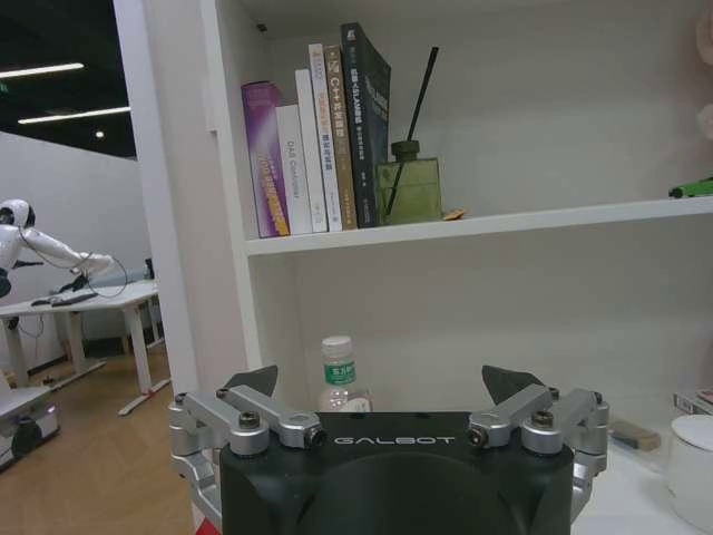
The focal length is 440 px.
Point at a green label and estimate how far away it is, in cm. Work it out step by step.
Position in the image: (338, 373)
Opposite edges: (324, 376), (354, 372)
Span in pixels = √((354 − 324)² + (376 − 372)²) = 30 px
Actual span ≈ 4.0 cm
Depth = focal length × actual span ÷ span in pixels = 440 × 4.0 ÷ 30 = 58.7 cm
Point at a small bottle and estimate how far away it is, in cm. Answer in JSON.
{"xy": [342, 396], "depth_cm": 57.2}
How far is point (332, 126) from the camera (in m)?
0.566
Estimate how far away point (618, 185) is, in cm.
72.4
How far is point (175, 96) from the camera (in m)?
0.772
